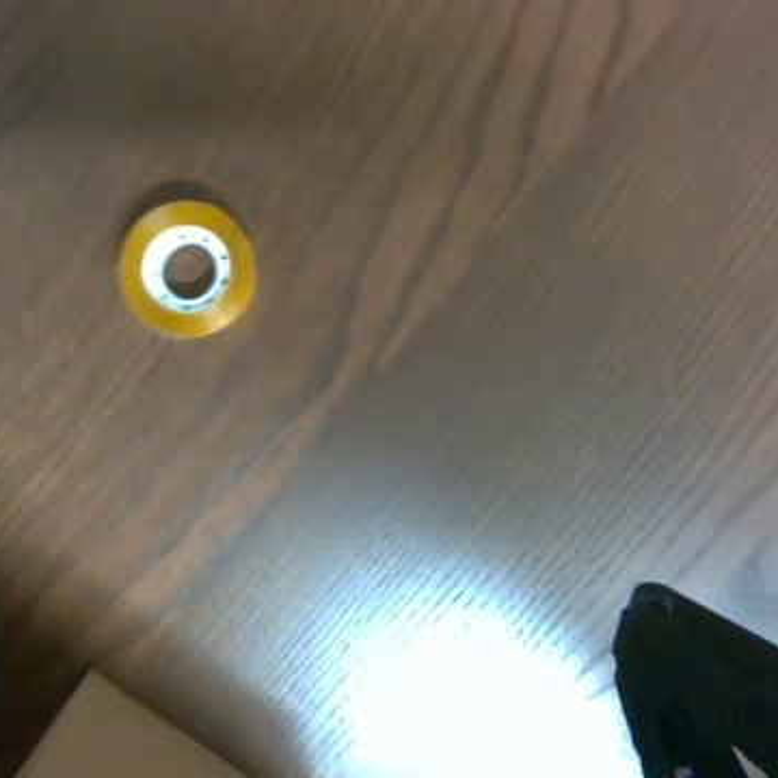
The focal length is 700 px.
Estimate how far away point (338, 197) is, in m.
0.304
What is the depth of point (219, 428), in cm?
31.0
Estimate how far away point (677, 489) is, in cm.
30.9
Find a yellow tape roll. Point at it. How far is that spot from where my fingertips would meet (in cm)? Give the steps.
Where the fingertips would meet: pixel (290, 643), depth ≈ 9.5 cm
Yellow tape roll: pixel (184, 223), depth ≈ 28.8 cm
Forward = object depth − fingertip depth = 28.8 − 9.5 = 19.3 cm
Right of the fingertips ≈ -4.4 cm
Down from the fingertips ≈ -10.2 cm
Total distance = √(forward² + right² + down²) = √(19.3² + (-4.4)² + (-10.2)²) = 22.3 cm
